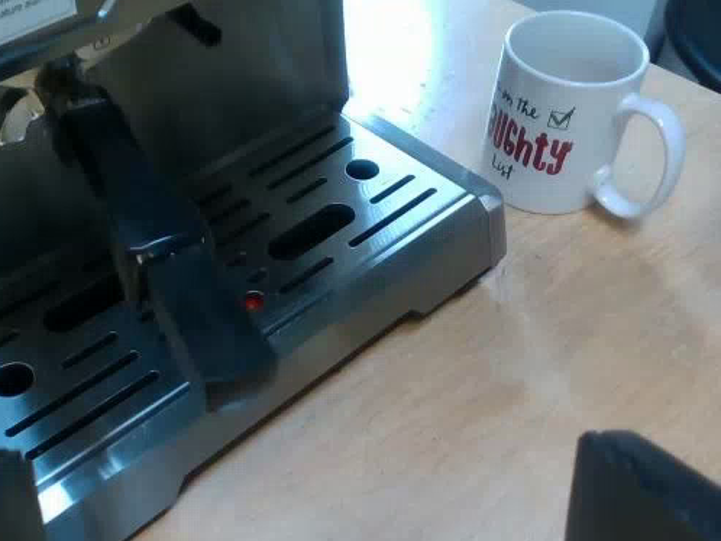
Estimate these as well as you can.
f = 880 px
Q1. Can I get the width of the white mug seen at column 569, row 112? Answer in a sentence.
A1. The width across the white mug seen at column 569, row 112 works out to 10.5 centimeters.

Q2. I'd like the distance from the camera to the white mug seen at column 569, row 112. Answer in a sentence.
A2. The depth of the white mug seen at column 569, row 112 is 48.8 centimeters.

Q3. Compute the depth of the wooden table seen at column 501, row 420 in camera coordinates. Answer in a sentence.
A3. The distance between the lens and the wooden table seen at column 501, row 420 is 44.3 centimeters.

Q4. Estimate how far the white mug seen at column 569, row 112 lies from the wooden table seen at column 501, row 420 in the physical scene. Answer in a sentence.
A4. Measured point to point, the wooden table seen at column 501, row 420 and the white mug seen at column 569, row 112 are 17.8 centimeters apart.

